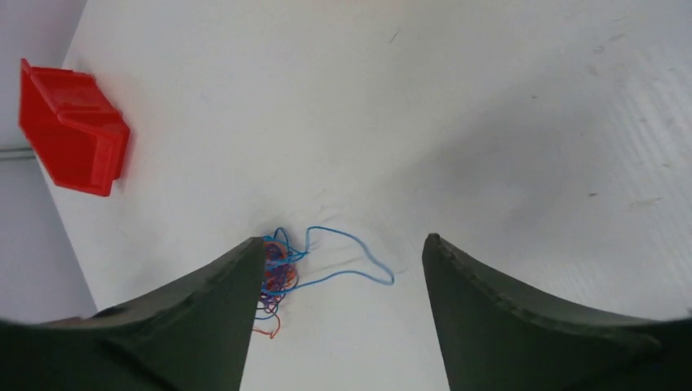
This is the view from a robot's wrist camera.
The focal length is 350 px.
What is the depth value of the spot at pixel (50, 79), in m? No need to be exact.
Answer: 0.51 m.
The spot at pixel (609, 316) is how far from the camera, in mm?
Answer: 62 mm.
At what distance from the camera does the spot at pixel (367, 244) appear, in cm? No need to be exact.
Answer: 32 cm.
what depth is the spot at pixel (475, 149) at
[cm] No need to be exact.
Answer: 25 cm.
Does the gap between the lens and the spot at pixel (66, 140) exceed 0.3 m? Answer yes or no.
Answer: Yes.
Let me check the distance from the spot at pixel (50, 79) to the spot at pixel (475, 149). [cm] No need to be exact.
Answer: 59 cm.
